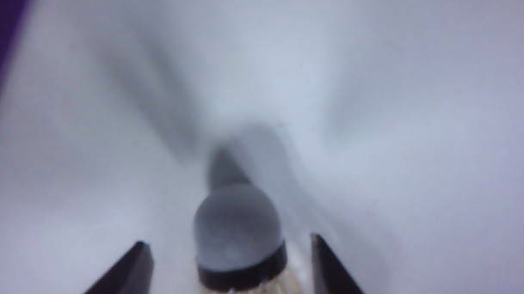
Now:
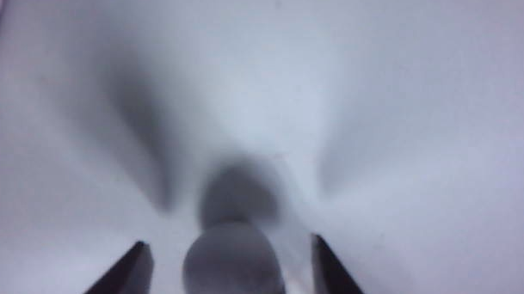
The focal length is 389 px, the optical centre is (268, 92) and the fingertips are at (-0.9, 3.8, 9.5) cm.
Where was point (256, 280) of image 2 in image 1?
[261, 231]
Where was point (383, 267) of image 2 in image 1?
[374, 232]
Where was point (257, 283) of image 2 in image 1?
[262, 233]
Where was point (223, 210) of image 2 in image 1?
[230, 174]
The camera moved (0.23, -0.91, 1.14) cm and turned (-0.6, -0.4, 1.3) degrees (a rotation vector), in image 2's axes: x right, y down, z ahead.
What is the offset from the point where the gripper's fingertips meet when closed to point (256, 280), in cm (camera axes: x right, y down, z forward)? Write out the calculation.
Same point in image 1: (261, 231)
Lens distortion: small
With the camera's turn undone = (261, 231) rotated by (0.6, 0.4, -1.3) degrees = (267, 227)
Parallax in y = 227 - 280 = -53 px
Pixels from centre = 227 - 92 = 135 px
Depth = (focal length * move down - pixels from centre * move ahead) / parallax = (389 * (-0.91) - 135 * 1.14) / (-53) = (-353.99 - 153.9) / (-53) = -507.89 / (-53) = 9.6 cm
Right of the camera = (x - centre x) * depth / focal length = (256 - 268) * 9.6 / 389 = -0.3 cm
Down from the camera = (y - centre y) * depth / focal length = (280 - 92) * 9.6 / 389 = 4.6 cm
Offset = (right, down, depth) - fingertips = (-0.3, 4.6, 9.6) - (-0.9, 3.8, 9.5) = (0.6, 0.8, 0.1) cm
If I closed now, would that point be between the fingertips? yes
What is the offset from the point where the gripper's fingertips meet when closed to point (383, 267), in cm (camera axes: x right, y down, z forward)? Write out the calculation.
Same point in image 1: (374, 232)
Lens distortion: small
With the camera's turn undone = (374, 232) rotated by (0.6, 0.4, -1.3) degrees = (380, 225)
Parallax in y = 225 - 267 = -42 px
Pixels from centre = 225 - 92 = 133 px
Depth = (focal length * move down - pixels from centre * move ahead) / parallax = (389 * (-0.91) - 133 * 1.14) / (-42) = (-353.99 - 151.62) / (-42) = -505.61 / (-42) = 12.0 cm
Right of the camera = (x - centre x) * depth / focal length = (383 - 268) * 12.0 / 389 = 3.5 cm
Down from the camera = (y - centre y) * depth / focal length = (267 - 92) * 12.0 / 389 = 5.4 cm
Offset = (right, down, depth) - fingertips = (3.5, 5.4, 12.0) - (-0.9, 3.8, 9.5) = (4.4, 1.6, 2.5) cm
If I closed now, would that point be between the fingertips? no
